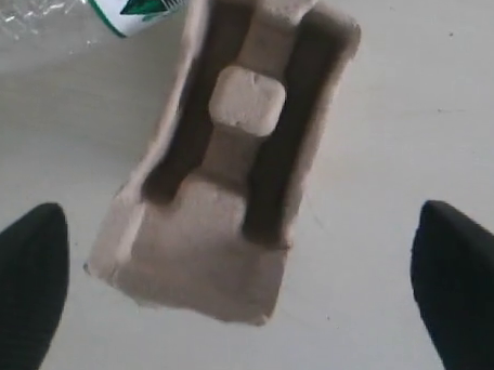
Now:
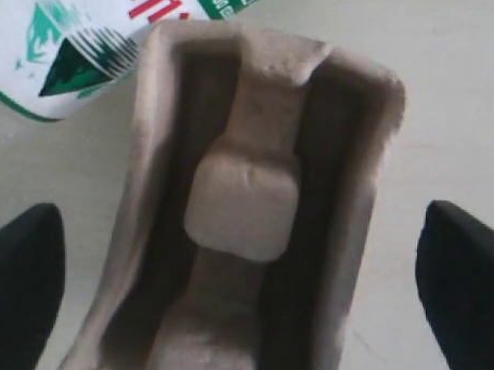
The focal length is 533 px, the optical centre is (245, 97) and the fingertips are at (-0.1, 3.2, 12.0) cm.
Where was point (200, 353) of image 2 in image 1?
[211, 192]
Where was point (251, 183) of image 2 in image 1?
[256, 84]
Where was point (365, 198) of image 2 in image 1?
[328, 100]
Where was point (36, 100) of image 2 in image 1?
[118, 16]
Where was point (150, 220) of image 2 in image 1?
[184, 106]
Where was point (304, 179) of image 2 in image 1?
[290, 90]
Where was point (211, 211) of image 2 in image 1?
[228, 99]
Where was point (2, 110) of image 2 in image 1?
[96, 20]
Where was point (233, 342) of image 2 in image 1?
[232, 190]
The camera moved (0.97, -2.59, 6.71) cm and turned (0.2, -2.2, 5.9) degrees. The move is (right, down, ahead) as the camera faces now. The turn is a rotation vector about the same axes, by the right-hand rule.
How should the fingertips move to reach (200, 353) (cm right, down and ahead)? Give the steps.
Same point in image 1: (211, 192)
Lens distortion: small
Corrected for the turn = (211, 192) rotated by (-0.2, 2.2, -5.9) degrees = (241, 196)
Disparity in y = 196 − 353 = -157 px
Pixels from centre = 196 − 97 = 99 px
Depth = (focal length × move down − pixels from centre × move ahead) / disparity = (533 × (-2.59) − 99 × 6.71) / (-157) = (-1380.47 − 664.29) / (-157) = -2044.76 / (-157) = 13.0 cm
Right of the camera = (x − centre x) × depth / focal length = (200 − 245) × 13.0 / 533 = -1.1 cm
Down from the camera = (y − centre y) × depth / focal length = (353 − 97) × 13.0 / 533 = 6.2 cm
From the fingertips = (right, down, depth) − fingertips = (-1.1, 6.2, 13.0) − (-0.1, 3.2, 12.0) = (-1.0, 3.0, 1.0) cm
Between the fingers? no
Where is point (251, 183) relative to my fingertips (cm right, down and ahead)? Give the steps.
Same point in image 1: (256, 84)
Lens distortion: small
Corrected for the turn = (256, 84) rotated by (-0.2, 2.2, -5.9) degrees = (275, 84)
Disparity in y = 84 − 183 = -99 px
Pixels from centre = 84 − 97 = -13 px
Depth = (focal length × move down − pixels from centre × move ahead) / disparity = (533 × (-2.59) − (-13) × 6.71) / (-99) = (-1380.47 − (-87.23)) / (-99) = -1293.24 / (-99) = 13.1 cm
Right of the camera = (x − centre x) × depth / focal length = (251 − 245) × 13.1 / 533 = 0.1 cm
Down from the camera = (y − centre y) × depth / focal length = (183 − 97) × 13.1 / 533 = 2.1 cm
From the fingertips = (right, down, depth) − fingertips = (0.1, 2.1, 13.1) − (-0.1, 3.2, 12.0) = (0.2, -1.1, 1.1) cm
Between the fingers? maybe
